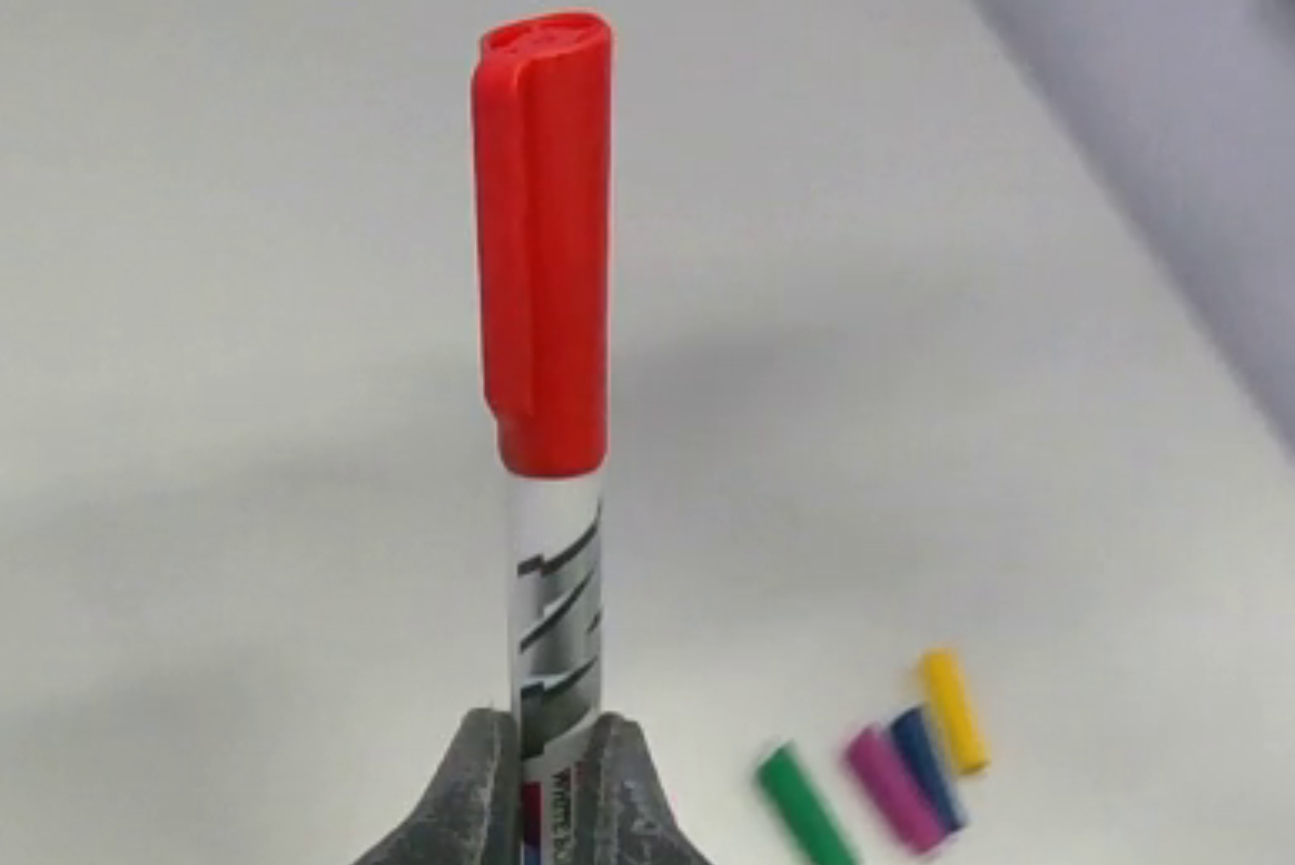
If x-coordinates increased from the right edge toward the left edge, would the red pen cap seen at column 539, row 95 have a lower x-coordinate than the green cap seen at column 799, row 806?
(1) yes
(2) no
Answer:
2
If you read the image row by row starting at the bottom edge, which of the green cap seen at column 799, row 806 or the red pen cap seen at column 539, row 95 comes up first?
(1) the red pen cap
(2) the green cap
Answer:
2
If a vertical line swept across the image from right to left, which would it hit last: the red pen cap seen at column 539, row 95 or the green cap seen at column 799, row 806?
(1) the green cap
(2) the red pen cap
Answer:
2
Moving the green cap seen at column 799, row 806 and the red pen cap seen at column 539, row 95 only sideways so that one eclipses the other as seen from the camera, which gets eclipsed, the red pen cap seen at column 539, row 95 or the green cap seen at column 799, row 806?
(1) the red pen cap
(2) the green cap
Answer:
2
